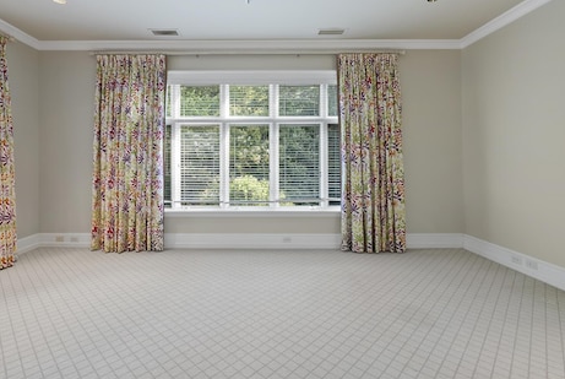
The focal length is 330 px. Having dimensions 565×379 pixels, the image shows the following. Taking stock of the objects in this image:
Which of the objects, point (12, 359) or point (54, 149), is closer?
point (12, 359)

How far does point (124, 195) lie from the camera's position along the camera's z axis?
14.2 feet

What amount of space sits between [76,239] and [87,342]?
274cm

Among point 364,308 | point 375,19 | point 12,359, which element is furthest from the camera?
point 375,19

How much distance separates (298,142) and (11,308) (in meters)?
3.68

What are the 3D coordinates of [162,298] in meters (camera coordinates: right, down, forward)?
(-1.10, 0.97, 2.96)

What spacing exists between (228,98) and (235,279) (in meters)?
2.53

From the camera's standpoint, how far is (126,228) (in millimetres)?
4372

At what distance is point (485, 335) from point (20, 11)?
5327mm

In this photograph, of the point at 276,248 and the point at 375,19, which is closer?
the point at 375,19

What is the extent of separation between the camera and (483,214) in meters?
4.48

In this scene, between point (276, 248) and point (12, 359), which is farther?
point (276, 248)

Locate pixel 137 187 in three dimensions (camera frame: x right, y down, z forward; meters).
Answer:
(-1.98, -0.04, 4.31)

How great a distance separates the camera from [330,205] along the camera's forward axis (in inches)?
191

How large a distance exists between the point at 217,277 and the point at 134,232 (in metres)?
1.62

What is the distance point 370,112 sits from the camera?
4.53 meters

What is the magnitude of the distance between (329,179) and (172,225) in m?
2.32

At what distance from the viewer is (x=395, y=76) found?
178 inches

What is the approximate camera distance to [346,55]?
14.7 feet

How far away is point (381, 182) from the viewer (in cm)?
461

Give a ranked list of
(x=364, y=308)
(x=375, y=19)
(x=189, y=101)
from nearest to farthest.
(x=364, y=308) < (x=375, y=19) < (x=189, y=101)

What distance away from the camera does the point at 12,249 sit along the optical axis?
367 cm

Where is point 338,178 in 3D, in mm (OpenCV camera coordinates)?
(785, -178, 4794)
